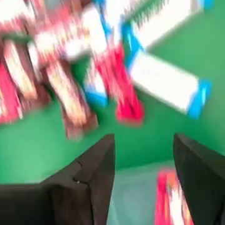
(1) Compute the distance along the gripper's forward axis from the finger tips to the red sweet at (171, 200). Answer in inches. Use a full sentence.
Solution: Looking down the gripper's axis, the fingertips are behind the red sweet at (171, 200) by 2.4 inches.
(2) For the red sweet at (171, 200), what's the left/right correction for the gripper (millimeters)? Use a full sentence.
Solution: The side-to-side move that centers the gripper on the red sweet at (171, 200) is 36 millimeters to the right.
